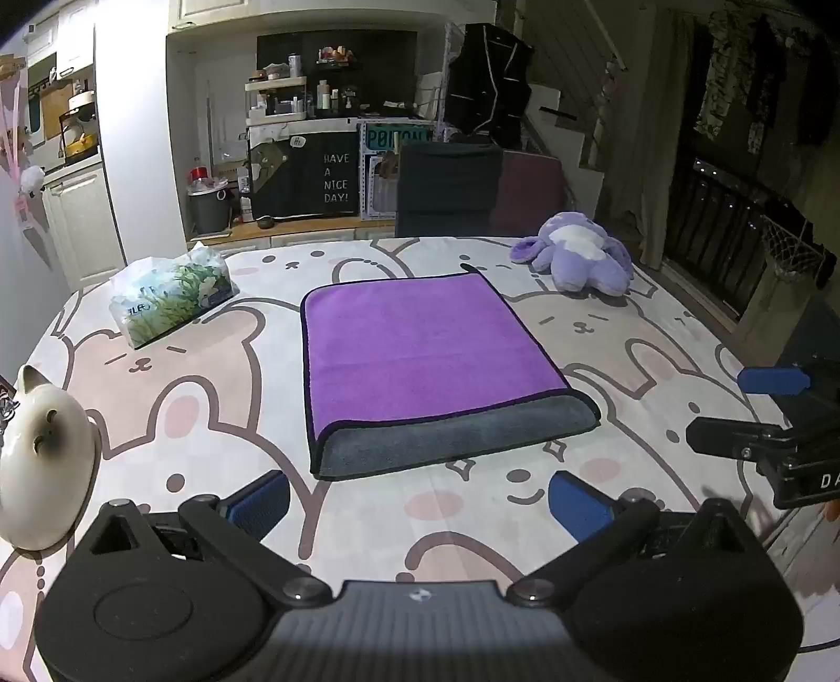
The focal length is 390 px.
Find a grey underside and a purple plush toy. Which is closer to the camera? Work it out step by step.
Grey underside: at (366, 450), depth ≈ 34.3 cm
Purple plush toy: at (573, 247), depth ≈ 61.0 cm
Comparison: 34.3 < 61.0
Closer: grey underside
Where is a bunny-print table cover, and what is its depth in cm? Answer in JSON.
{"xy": [199, 411], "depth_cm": 37.3}
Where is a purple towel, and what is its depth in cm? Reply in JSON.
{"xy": [409, 363], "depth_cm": 44.7}
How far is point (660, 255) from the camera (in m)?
2.558
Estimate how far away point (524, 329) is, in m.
0.519
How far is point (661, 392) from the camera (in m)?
0.449
